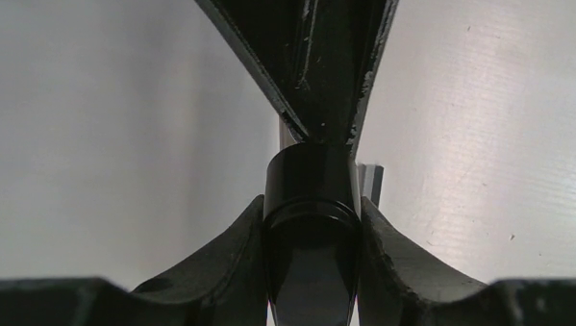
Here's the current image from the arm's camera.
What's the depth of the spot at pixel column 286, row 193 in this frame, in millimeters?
109 millimeters
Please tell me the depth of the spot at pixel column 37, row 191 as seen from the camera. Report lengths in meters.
0.281 meters
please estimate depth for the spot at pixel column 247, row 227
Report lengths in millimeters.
110 millimeters
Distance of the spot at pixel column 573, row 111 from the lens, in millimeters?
280 millimeters
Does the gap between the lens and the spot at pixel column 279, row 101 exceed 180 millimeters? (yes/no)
No
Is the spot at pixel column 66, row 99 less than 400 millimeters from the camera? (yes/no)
Yes
